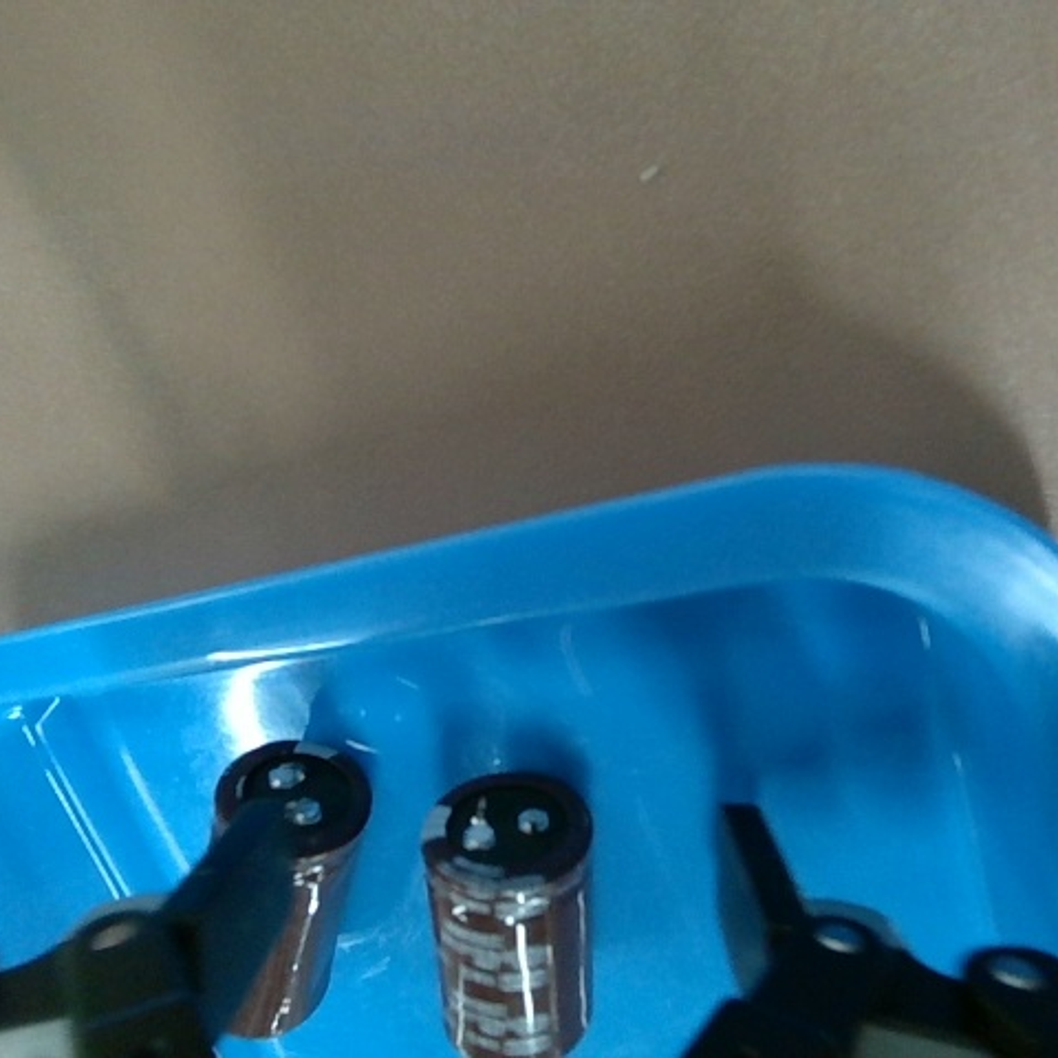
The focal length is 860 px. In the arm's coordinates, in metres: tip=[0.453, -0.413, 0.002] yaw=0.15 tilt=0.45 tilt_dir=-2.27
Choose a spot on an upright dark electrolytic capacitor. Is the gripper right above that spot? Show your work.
Upright dark electrolytic capacitor: pixel (503, 924)
Where the gripper would land: (502, 861)
Offset right in the image ~ 0.011 m
Offset up in the image ~ 0.010 m (as if seen from straight overhead; perspective puts the point's pixel below the landing spot)
Image right, in the arm's axes = (cos(yaw), sin(yaw)) = (cos(0.15), sin(0.15)) = (0.989, 0.149)
Image up, in the arm's axes = (-sin(yaw), cos(yaw)) = (-0.149, 0.989)
Move = offset right * image right + offset up * image up = 0.011 * (0.989, 0.149) + 0.010 * (-0.149, 0.989) = (0.009, 0.012) m
Goal = tip + move = (0.453, -0.413) + (0.009, 0.012) = (0.462, -0.401) m
Distance to move = sqrt(0.009**2 + 0.012**2) = 0.015 m
Lined up (within 0.02 m)? 0.015 < 0.02, so yes
